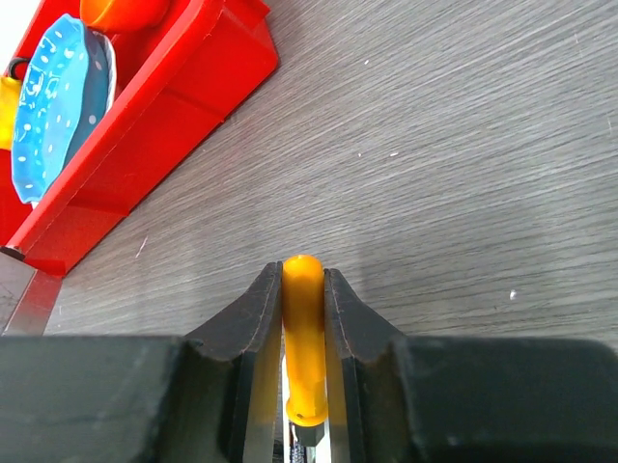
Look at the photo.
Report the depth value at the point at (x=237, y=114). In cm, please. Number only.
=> 29.1
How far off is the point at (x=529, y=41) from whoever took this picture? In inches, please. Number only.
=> 6.6
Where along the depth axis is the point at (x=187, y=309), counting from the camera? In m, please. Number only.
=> 0.289
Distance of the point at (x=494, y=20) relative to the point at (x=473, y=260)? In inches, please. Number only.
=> 4.6
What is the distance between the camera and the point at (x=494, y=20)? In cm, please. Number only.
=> 18.0
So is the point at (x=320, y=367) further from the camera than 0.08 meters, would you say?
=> Yes
